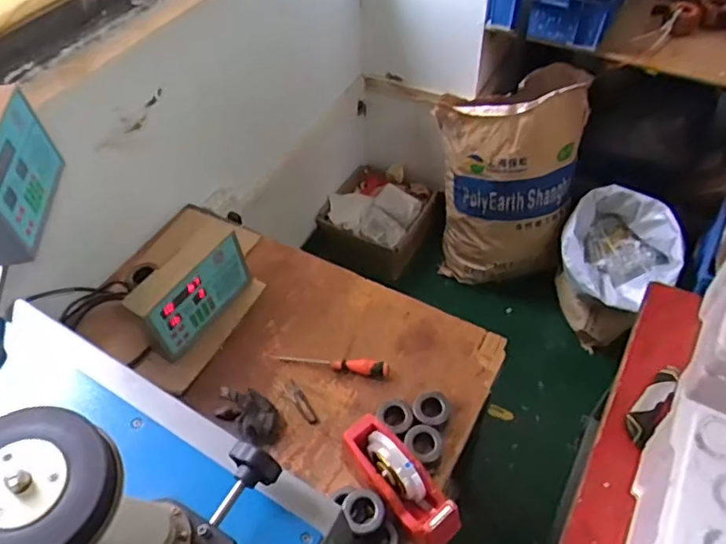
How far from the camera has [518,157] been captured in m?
1.46

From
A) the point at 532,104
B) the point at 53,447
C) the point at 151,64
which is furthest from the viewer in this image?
the point at 532,104

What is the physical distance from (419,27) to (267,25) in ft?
1.52

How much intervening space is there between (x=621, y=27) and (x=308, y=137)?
0.89 metres

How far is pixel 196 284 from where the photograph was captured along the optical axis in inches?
39.06

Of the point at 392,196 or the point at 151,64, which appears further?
the point at 392,196

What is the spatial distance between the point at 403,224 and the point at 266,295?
75.1cm

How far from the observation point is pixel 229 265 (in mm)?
1041

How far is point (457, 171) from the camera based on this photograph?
1.59 meters

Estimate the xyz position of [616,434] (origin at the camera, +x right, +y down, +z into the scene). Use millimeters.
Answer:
(392, 251, 869)

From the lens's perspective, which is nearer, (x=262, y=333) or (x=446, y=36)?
(x=262, y=333)

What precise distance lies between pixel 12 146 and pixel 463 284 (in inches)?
52.41

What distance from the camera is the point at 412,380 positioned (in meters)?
1.01

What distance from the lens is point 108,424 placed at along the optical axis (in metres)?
0.72

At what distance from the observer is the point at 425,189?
6.287 ft

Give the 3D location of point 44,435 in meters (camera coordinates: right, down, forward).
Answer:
(-0.278, 0.143, 0.491)

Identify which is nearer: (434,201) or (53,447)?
(53,447)

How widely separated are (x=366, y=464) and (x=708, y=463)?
0.44 m

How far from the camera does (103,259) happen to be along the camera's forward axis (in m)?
1.11

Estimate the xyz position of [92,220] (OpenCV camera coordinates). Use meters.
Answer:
(-0.514, -0.098, 1.069)

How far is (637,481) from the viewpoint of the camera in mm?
811

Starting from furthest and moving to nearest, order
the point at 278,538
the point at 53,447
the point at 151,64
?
the point at 151,64, the point at 278,538, the point at 53,447

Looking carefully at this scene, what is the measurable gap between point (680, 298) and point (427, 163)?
101.8 centimetres
